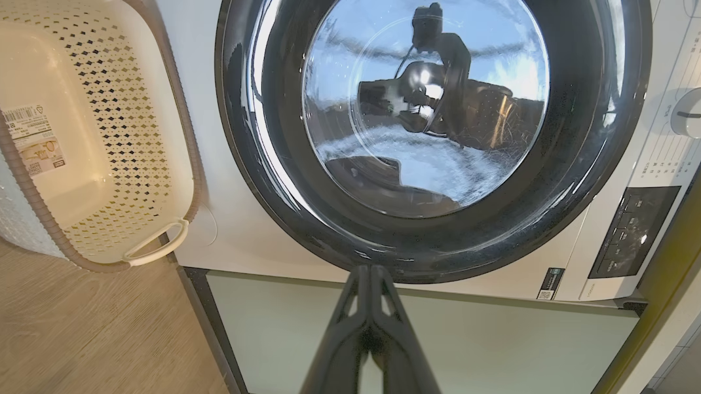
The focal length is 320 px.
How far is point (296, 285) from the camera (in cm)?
59.2
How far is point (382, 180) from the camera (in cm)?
47.2
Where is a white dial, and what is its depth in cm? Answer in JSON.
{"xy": [700, 112], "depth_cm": 34.8}
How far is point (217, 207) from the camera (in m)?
0.533
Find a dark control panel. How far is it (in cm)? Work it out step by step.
Location: (633, 228)
Endpoints: (610, 277), (654, 186)
Size in the image = sqrt((654 - 610)**2 + (277 - 186)**2) = 101 px
Physical size ~ 14.8 cm
Depth = focal length * physical size / size in the image = 320 * 14.8 / 101 = 46.9 cm
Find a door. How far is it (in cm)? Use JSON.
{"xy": [608, 130], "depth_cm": 36.6}
